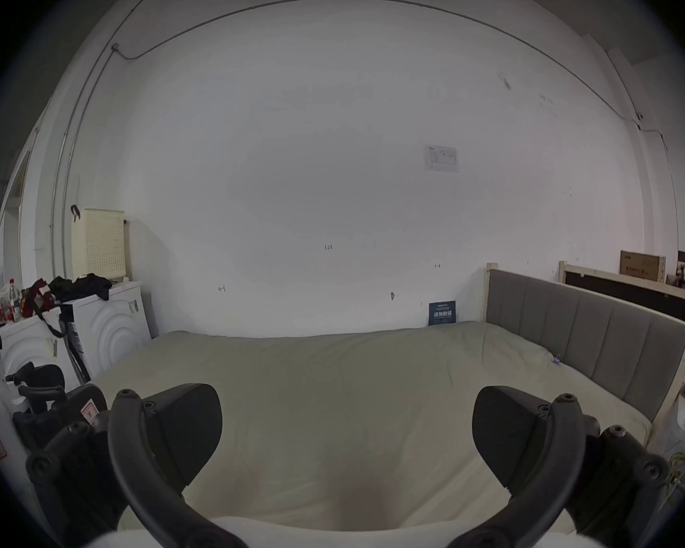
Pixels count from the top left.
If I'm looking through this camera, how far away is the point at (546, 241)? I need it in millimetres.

1210 millimetres

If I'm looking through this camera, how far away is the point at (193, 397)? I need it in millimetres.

66 millimetres

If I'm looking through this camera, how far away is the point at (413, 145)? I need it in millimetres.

1126 millimetres

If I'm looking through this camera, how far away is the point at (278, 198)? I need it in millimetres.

1152 millimetres

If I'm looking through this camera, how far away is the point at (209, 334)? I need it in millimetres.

1238 millimetres

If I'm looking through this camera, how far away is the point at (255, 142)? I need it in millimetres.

1103 millimetres

